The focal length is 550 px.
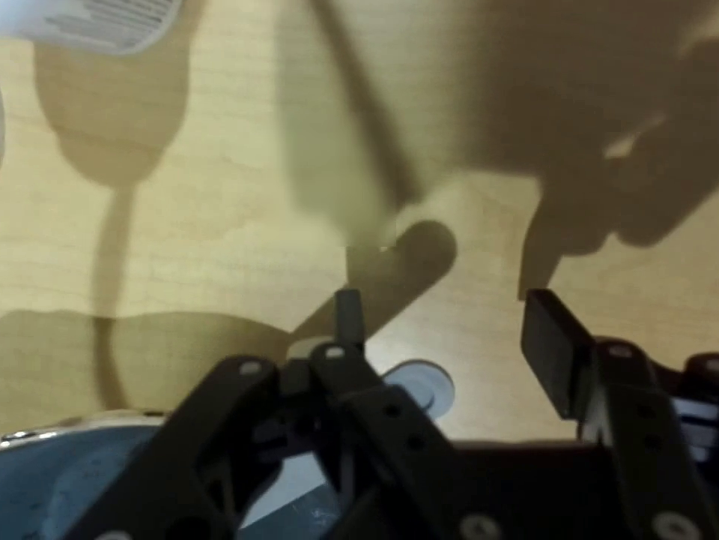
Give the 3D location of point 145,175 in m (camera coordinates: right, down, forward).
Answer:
(-0.073, -0.032, 0.186)

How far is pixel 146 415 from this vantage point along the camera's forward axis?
17.2cm

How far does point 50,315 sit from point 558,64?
0.196 m

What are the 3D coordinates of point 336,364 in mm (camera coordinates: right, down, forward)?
(-5, 21, 120)

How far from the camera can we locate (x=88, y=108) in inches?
7.16

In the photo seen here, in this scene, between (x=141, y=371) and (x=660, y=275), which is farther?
(x=141, y=371)

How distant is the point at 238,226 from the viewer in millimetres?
188

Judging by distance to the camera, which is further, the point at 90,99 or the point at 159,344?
the point at 159,344

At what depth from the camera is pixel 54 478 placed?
0.669 feet

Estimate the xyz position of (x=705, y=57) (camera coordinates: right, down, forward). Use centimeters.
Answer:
(10.0, -6.2, 16.2)

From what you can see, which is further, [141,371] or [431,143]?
[141,371]

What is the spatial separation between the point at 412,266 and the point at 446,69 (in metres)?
0.063

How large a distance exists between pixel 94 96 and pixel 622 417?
178mm

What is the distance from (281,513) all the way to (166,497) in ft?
0.449

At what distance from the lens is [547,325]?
152 millimetres

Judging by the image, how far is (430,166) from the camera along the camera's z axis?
0.580ft

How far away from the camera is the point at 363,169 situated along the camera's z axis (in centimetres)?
17.9

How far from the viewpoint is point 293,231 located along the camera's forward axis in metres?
0.187

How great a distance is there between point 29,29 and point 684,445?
0.518 ft

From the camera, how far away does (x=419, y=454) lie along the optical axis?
0.086 m

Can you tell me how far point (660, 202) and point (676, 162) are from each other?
0.042 feet
